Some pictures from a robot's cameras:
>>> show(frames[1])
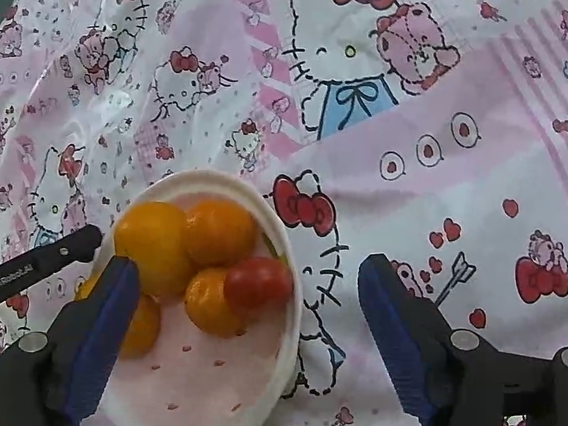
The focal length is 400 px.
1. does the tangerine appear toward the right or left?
Left
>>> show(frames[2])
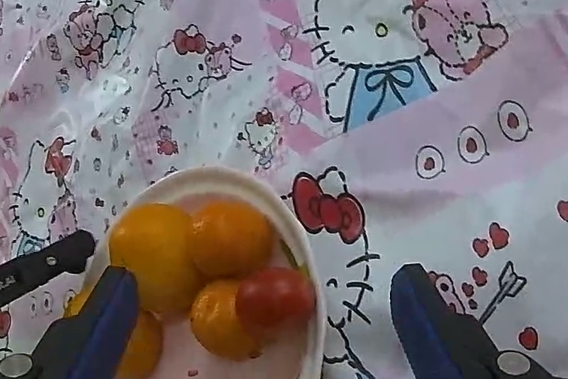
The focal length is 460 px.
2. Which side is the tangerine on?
Left
